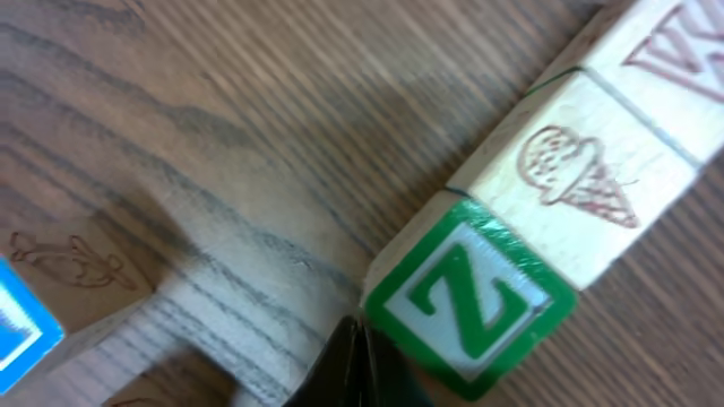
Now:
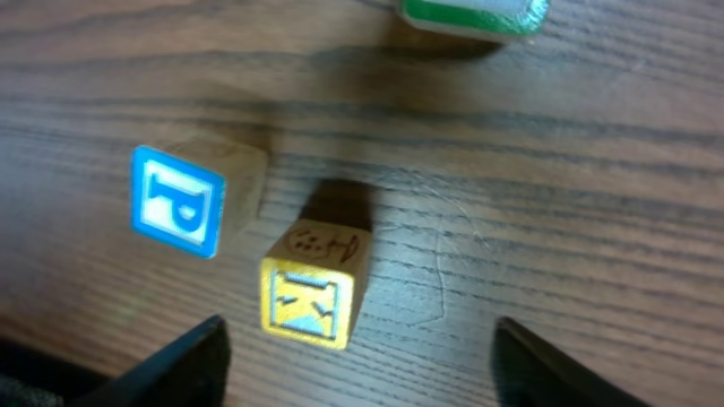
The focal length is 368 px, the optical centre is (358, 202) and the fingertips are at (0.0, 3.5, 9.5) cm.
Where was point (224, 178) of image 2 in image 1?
[62, 331]
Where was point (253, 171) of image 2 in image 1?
[118, 313]
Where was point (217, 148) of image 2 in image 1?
[91, 268]
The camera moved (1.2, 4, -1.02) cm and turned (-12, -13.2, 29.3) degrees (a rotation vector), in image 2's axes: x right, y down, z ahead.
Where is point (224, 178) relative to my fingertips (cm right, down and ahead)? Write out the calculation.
In image 1: (62, 331)
Lens distortion: small
With the camera's turn undone = (62, 331) rotated by (12, 13.2, -29.3) degrees = (255, 327)
Disparity in y = 327 - 178 = 149 px
Pixels from centre = 327 - 202 = 125 px
Depth = (focal length * move down - pixels from centre * move ahead) / disparity = (368 * 4 - 125 * (-1.02)) / 149 = (1472 - (-127.5)) / 149 = 1599.5 / 149 = 10.7 cm
Right of the camera = (x - centre x) * depth / focal length = (224 - 358) * 10.7 / 368 = -3.9 cm
Down from the camera = (y - centre y) * depth / focal length = (178 - 202) * 10.7 / 368 = -0.7 cm
From the fingertips = (right, down, depth) - fingertips = (-3.9, -0.7, 10.7) - (0.0, 3.5, 9.5) = (-3.9, -4.2, 1.2) cm
Is that point where the fingertips would close? no
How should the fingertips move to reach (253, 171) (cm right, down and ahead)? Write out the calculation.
In image 1: (118, 313)
Lens distortion: small
With the camera's turn undone = (118, 313) rotated by (12, 13.2, -29.3) degrees = (284, 297)
Disparity in y = 297 - 171 = 126 px
Pixels from centre = 297 - 202 = 95 px
Depth = (focal length * move down - pixels from centre * move ahead) / disparity = (368 * 4 - 95 * (-1.02)) / 126 = (1472 - (-96.9)) / 126 = 1568.9 / 126 = 12.5 cm
Right of the camera = (x - centre x) * depth / focal length = (253 - 358) * 12.5 / 368 = -3.6 cm
Down from the camera = (y - centre y) * depth / focal length = (171 - 202) * 12.5 / 368 = -1.1 cm
From the fingertips = (right, down, depth) - fingertips = (-3.6, -1.1, 12.5) - (0.0, 3.5, 9.5) = (-3.6, -4.6, 3.0) cm
Is that point where the fingertips would close? no
